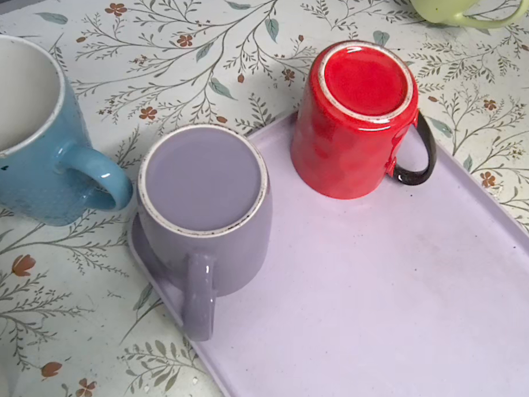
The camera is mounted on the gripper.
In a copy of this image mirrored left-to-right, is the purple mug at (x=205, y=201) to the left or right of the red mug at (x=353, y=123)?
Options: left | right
right

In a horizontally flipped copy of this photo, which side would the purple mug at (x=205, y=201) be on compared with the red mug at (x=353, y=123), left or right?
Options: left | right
right

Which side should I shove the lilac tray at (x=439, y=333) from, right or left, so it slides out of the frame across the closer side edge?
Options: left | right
left

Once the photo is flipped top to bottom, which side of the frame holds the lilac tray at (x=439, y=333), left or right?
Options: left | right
right

